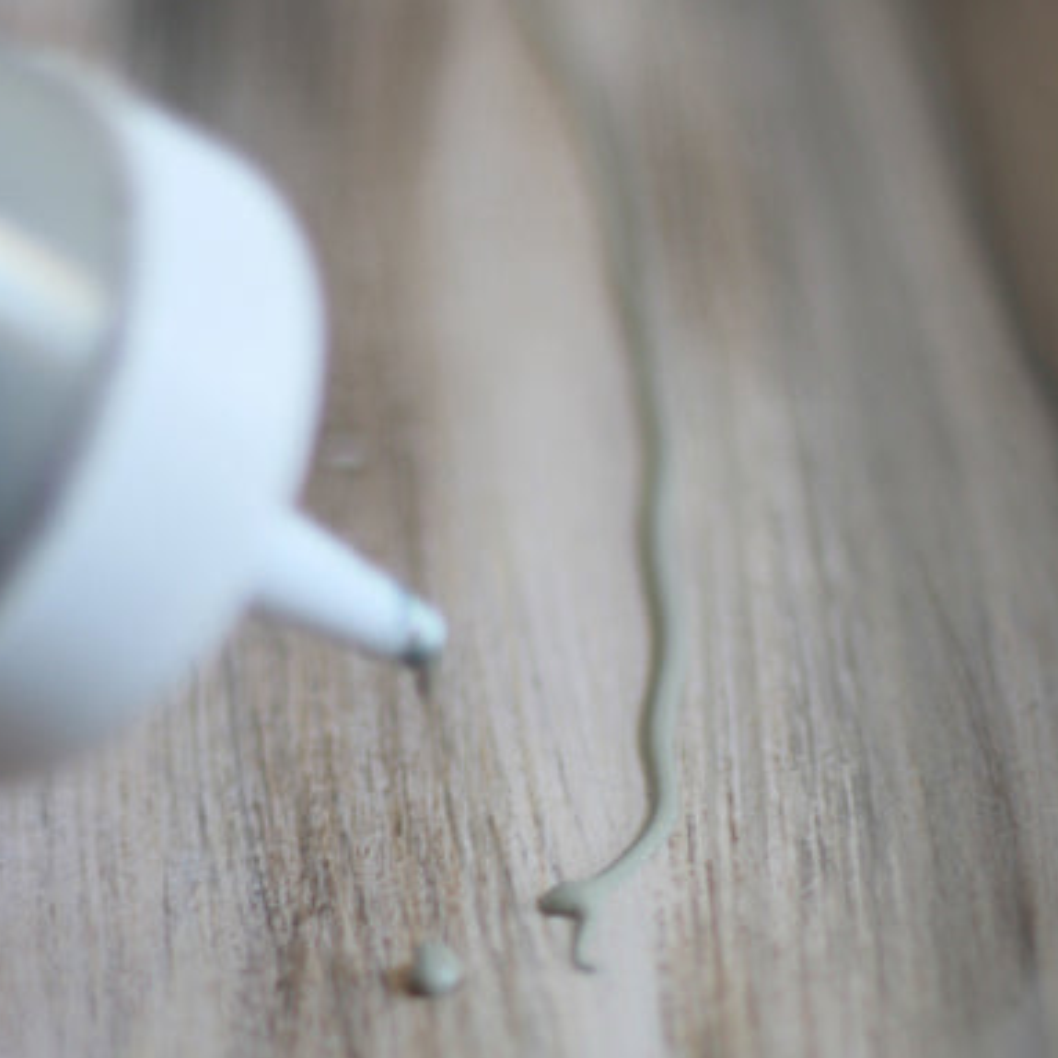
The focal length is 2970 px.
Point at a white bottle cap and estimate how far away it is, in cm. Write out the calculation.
Position in the image: (161, 484)
Endpoints: (51, 761), (272, 191)
Size in the image = √((272 - 51)² + (761 - 191)²) = 611 px
True size ≈ 4.2 cm
Distance = focal length · true size / size in the image = 2970 · 4.2 / 611 = 20.4 cm
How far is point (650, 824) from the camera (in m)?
0.25
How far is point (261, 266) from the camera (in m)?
0.21
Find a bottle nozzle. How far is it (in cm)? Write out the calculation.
Position in the image: (346, 595)
Endpoints: (266, 548), (440, 653)
Size in the image = √((440 - 266)² + (653 - 548)²) = 203 px
True size ≈ 1.6 cm
Distance = focal length · true size / size in the image = 2970 · 1.6 / 203 = 23.4 cm
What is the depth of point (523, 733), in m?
0.26
